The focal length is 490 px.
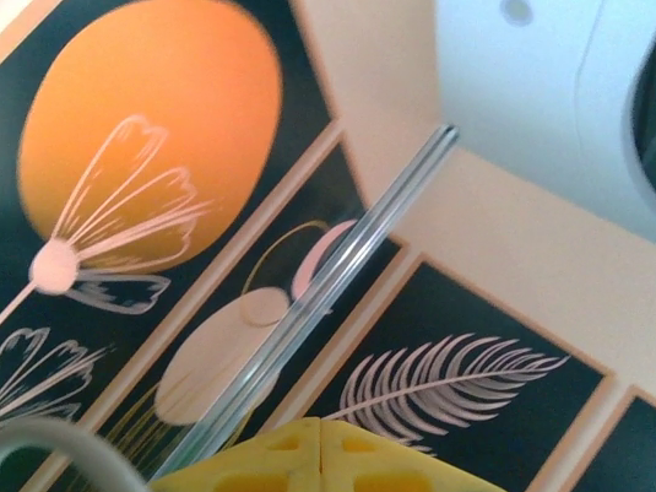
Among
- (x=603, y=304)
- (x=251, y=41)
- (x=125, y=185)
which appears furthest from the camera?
(x=603, y=304)

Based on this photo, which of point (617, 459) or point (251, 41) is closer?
point (251, 41)

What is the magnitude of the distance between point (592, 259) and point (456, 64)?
35.4 cm

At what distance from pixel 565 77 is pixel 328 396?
55.2 centimetres

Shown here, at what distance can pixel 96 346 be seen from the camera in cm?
48.0

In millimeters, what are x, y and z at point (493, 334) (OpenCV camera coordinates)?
(249, 134, 735)

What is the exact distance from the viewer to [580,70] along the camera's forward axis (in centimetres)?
59.6

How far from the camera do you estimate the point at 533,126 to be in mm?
714

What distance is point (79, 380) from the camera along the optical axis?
0.488 metres

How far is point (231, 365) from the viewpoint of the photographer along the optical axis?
737 mm

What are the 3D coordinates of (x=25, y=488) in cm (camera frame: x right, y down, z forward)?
(-33.7, 27.0, 50.9)

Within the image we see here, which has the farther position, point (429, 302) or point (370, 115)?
point (429, 302)

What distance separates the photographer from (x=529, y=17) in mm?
584

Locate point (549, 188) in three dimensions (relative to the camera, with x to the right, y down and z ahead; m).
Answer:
(0.355, -0.092, 0.793)

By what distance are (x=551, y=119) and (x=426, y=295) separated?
309 mm

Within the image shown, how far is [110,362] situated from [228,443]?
32.7cm

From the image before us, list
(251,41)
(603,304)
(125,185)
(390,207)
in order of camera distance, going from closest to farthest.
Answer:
(125,185), (251,41), (603,304), (390,207)

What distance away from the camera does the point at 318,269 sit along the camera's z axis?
2.612 feet

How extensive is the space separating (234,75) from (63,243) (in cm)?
20.7

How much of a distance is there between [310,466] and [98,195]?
1.239 feet

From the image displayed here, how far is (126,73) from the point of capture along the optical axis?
35.6cm

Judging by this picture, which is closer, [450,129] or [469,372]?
[469,372]

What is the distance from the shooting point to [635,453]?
0.636 m
